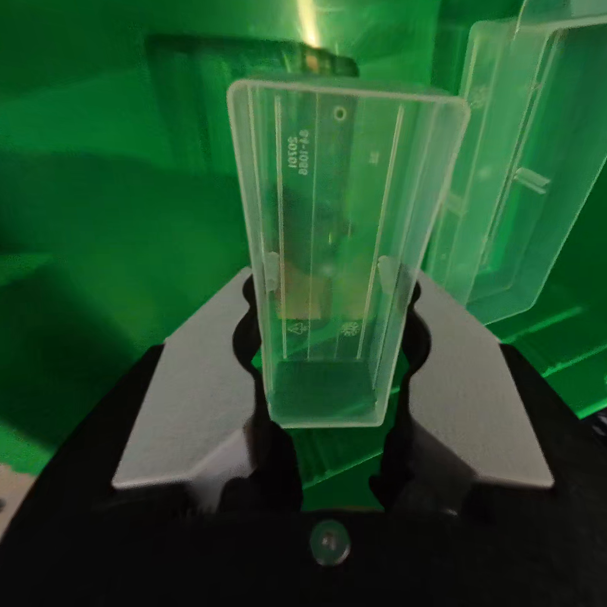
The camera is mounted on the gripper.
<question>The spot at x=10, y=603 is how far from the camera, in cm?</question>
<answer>5.1 cm</answer>
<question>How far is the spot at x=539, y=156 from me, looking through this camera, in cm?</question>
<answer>16.0 cm</answer>
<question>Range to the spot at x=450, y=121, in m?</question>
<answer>0.091 m</answer>
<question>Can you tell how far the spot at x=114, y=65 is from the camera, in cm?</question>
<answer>10.9 cm</answer>
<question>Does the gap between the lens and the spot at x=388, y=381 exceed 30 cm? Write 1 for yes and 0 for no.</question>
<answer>0</answer>
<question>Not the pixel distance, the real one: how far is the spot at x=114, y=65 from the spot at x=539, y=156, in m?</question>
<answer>0.179 m</answer>
